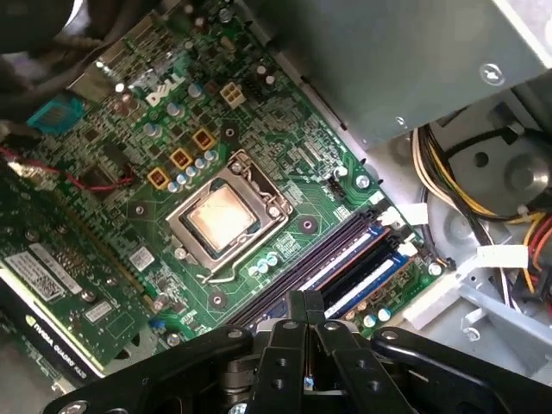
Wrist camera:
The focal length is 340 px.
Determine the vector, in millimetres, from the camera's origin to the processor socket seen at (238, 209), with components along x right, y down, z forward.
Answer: (-23, -1, 209)
